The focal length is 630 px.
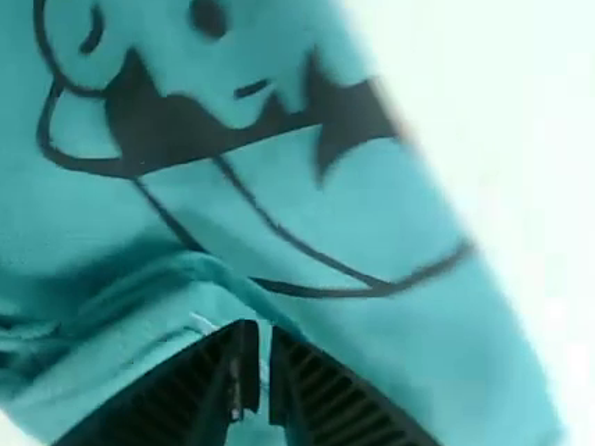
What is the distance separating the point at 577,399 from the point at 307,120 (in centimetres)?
12.0

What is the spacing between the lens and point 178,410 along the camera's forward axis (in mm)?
101

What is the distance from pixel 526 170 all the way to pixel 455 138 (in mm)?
22

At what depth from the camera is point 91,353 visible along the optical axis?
0.147 meters

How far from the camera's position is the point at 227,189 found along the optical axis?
153 millimetres

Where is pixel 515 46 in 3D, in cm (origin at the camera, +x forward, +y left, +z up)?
(15.8, -5.4, 4.3)

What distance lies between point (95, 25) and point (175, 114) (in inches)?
1.00

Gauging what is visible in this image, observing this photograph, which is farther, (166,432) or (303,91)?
(303,91)

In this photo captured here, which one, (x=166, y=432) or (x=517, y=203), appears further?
(x=517, y=203)

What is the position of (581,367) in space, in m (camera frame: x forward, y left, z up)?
(0.188, -0.085, -0.043)

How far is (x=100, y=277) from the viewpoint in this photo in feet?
0.496

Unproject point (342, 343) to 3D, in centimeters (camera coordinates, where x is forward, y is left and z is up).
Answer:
(16.5, -1.2, -3.2)

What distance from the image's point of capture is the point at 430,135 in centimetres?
16.0

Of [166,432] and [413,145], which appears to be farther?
[413,145]

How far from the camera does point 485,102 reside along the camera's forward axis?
0.160m

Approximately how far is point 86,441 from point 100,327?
0.060 meters

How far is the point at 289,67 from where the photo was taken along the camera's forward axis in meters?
0.150

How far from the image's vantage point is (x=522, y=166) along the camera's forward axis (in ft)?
0.547

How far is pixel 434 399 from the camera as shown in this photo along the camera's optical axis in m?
0.174

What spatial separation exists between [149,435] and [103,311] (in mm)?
62

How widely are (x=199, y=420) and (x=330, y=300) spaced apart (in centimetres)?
6.9
